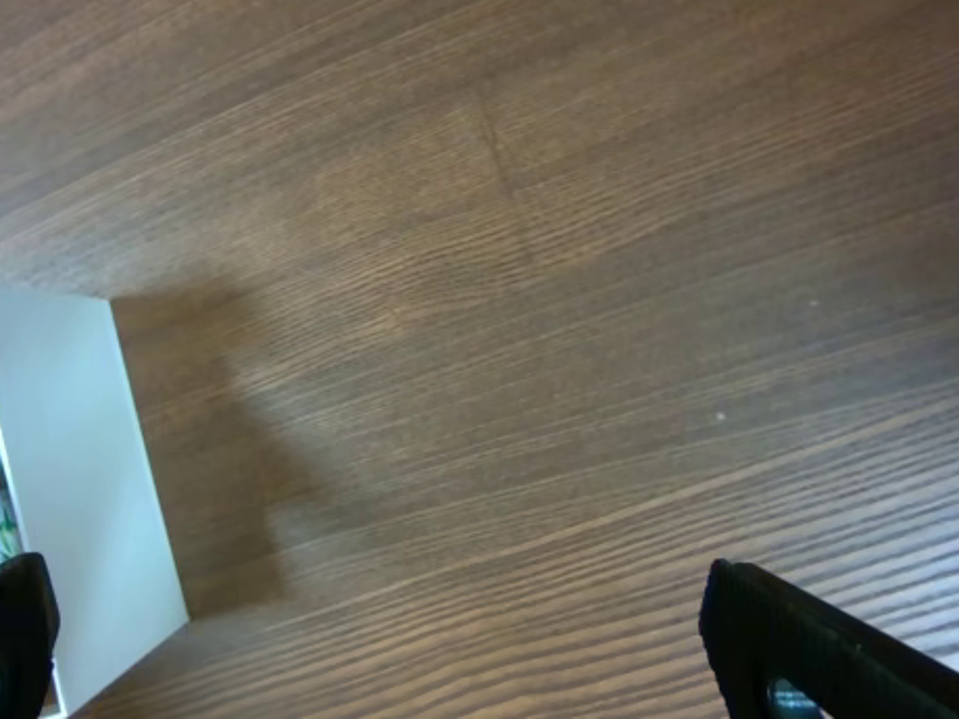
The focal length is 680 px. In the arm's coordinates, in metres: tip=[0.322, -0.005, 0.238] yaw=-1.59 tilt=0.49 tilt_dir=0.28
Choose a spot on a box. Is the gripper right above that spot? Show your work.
Box: pixel (42, 334)
Spot straight below the gripper: (475, 430)
Gap right in the image ~ -0.200 m
Gap up in the image ~ 0.045 m
Image right, in the arm's axes = (cos(yaw), sin(yaw)) = (cos(-1.59), sin(-1.59)) = (-0.019, -1.000)
Image up, in the arm's axes = (-sin(yaw), cos(yaw)) = (1.000, -0.019)
Move = gap right * image right + gap up * image up = -0.200 * (-0.019, -1.000) + 0.045 * (1.000, -0.019) = (0.049, 0.199) m
Goal = tip + move = (0.322, -0.005) + (0.049, 0.199) = (0.371, 0.194) m
Distance to move = sqrt(0.049**2 + 0.199**2) = 0.205 m
Lined up (within 0.02 m)? 0.205 >= 0.02, so no
